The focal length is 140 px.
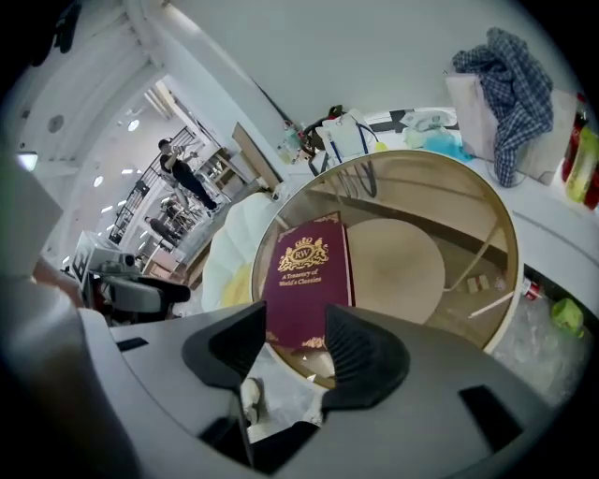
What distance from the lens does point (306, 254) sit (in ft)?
0.749

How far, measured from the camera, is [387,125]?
0.521m

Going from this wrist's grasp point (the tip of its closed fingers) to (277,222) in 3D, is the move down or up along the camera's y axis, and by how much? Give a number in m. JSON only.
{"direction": "up", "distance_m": 0.099}

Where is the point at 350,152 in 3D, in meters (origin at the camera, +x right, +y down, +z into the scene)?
(0.250, -0.388, 0.581)

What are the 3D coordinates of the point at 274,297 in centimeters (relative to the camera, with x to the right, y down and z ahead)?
(-3.6, 10.1, 21.4)

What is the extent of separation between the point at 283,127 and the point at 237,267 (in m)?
1.231

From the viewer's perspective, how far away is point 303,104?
29.13 inches

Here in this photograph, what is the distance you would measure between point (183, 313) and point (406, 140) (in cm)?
276.1

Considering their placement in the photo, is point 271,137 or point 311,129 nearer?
point 311,129

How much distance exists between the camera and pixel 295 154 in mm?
1108

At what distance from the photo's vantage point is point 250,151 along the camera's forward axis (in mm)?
1600

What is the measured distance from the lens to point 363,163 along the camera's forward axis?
0.450 meters

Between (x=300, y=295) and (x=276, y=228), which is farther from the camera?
(x=276, y=228)

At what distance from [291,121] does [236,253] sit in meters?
1.140

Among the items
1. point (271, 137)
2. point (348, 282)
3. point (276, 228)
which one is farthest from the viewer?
point (271, 137)

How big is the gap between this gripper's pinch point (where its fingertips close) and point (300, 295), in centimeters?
9.3

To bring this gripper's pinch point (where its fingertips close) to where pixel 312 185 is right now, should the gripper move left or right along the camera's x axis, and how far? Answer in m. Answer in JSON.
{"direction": "right", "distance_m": 0.066}

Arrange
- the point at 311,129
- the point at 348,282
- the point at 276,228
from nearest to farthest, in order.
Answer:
the point at 348,282 < the point at 276,228 < the point at 311,129

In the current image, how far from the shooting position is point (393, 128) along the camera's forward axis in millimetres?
515

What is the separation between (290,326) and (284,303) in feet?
0.119

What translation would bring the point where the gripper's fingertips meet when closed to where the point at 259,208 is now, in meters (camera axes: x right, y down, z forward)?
(-0.186, -0.192, 0.607)

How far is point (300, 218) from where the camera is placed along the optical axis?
1.754ft

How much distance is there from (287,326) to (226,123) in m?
2.148

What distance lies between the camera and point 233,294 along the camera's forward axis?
0.769m

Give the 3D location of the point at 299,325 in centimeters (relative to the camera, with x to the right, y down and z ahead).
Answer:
(0.4, 11.9, 16.8)

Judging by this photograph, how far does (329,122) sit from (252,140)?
1.105 metres

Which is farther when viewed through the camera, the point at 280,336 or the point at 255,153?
the point at 255,153
